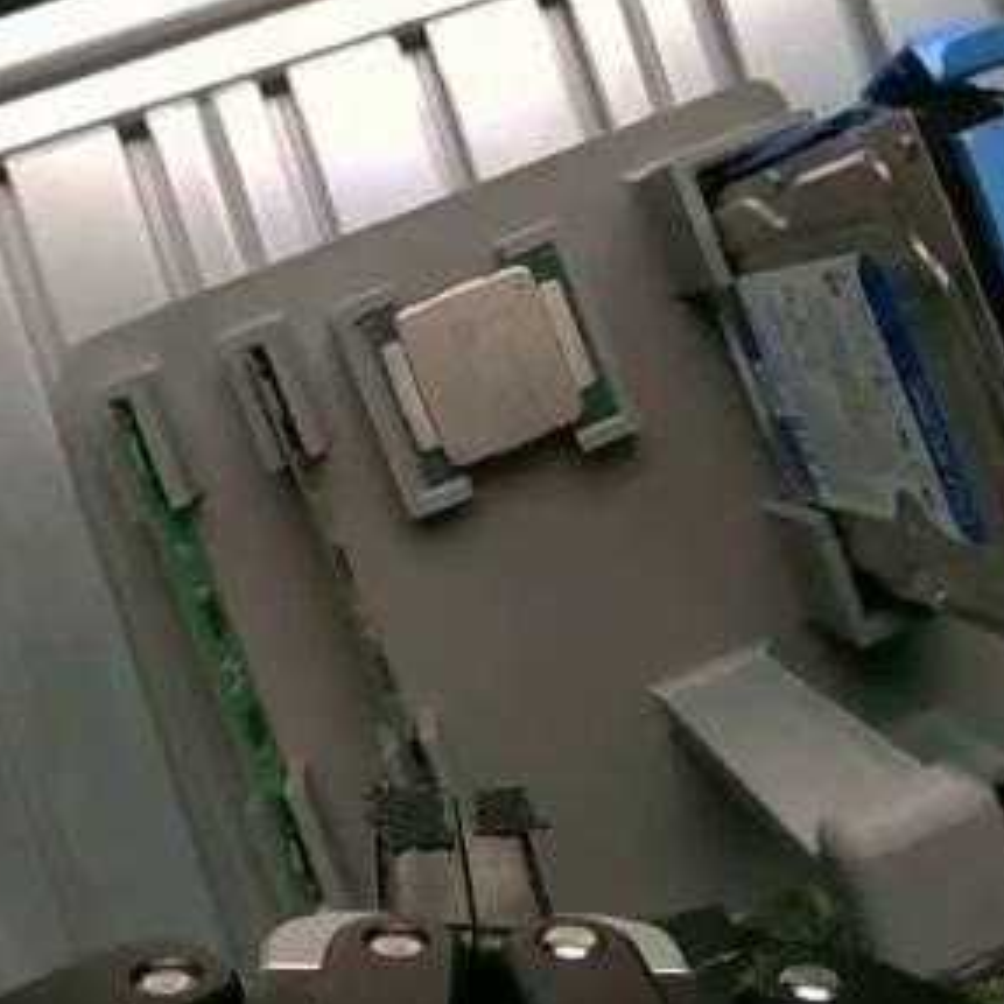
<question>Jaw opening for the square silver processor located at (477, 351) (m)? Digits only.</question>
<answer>0.045</answer>
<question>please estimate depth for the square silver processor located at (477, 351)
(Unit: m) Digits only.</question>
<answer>0.353</answer>
